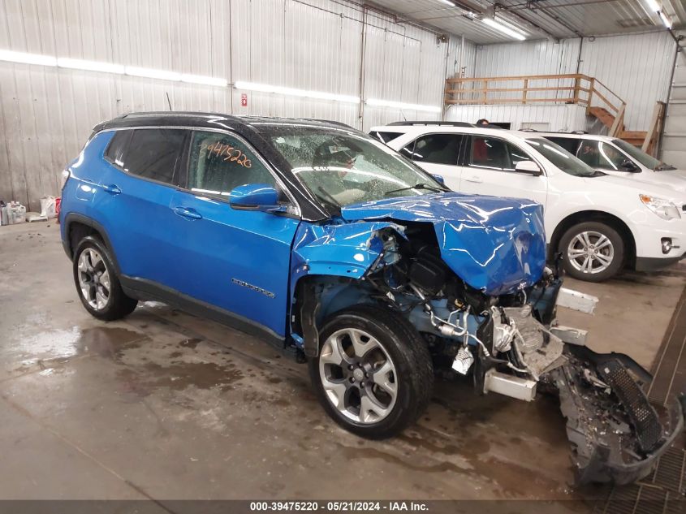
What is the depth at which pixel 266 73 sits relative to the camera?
1292cm

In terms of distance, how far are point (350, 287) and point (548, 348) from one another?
117 cm

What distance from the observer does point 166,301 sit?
3.59 meters

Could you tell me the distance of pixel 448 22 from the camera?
17.6 metres

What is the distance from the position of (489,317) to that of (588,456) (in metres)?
0.75

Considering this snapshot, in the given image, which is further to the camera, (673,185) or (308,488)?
(673,185)

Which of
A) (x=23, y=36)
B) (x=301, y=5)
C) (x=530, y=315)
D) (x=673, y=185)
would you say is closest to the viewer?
(x=530, y=315)

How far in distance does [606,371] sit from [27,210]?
10.0 m

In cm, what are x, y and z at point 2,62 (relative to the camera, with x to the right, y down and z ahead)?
(-573, -326, 848)

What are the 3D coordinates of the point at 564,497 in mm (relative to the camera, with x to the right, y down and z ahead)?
(1040, 1127, 2365)

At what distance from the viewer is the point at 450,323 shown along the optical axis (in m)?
2.51

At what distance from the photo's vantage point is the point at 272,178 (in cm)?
299

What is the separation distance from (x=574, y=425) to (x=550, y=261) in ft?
4.10

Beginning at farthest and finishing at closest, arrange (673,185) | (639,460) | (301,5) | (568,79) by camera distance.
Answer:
(568,79)
(301,5)
(673,185)
(639,460)

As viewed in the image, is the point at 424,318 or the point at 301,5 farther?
the point at 301,5

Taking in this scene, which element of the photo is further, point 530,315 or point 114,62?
point 114,62

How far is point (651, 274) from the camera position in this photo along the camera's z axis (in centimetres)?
662

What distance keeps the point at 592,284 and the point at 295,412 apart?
14.5 ft

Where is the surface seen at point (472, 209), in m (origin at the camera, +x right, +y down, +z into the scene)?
(0.70, -0.26, 2.73)

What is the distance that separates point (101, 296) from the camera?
4207 mm

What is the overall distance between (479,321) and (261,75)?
11755 mm

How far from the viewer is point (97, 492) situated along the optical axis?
7.49 ft

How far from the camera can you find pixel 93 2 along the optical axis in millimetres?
9406
